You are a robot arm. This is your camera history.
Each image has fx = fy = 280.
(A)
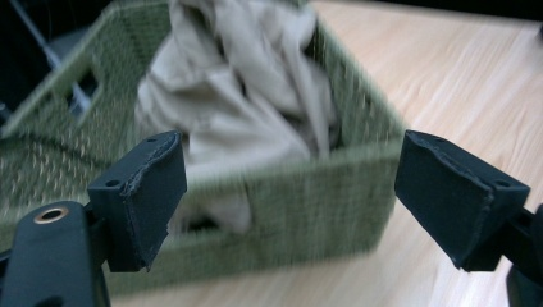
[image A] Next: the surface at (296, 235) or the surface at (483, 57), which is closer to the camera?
It's the surface at (296, 235).
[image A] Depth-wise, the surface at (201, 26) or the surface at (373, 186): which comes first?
It looks like the surface at (373, 186) is nearer.
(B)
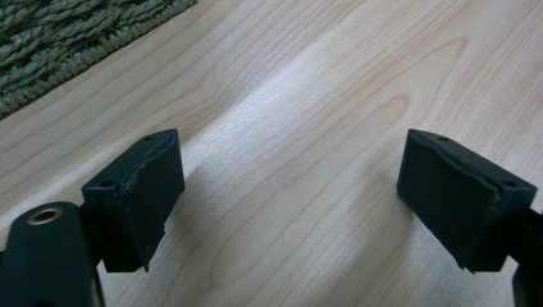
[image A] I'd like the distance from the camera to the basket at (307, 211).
7.1 inches.
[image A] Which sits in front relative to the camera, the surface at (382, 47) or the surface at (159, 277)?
Going with the surface at (159, 277).
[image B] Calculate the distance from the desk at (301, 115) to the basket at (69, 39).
Looks like 3.9 inches.
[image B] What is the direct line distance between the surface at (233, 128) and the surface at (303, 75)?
Just about 1.6 inches.
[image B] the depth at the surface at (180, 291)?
Close to 3.5 inches.
